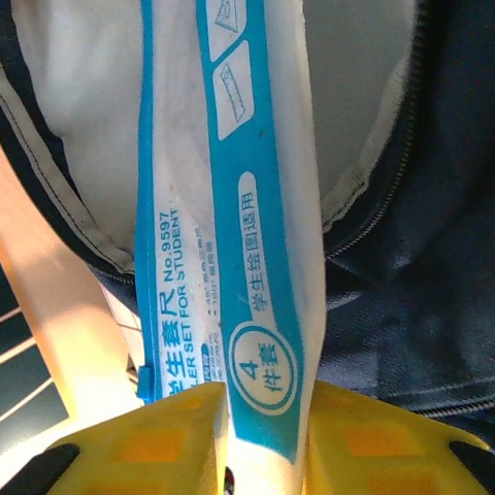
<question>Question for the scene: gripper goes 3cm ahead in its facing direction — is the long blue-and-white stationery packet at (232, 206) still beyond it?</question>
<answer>no</answer>
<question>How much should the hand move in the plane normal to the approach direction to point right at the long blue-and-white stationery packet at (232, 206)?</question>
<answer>left: 0.6cm, up: 4.1cm</answer>
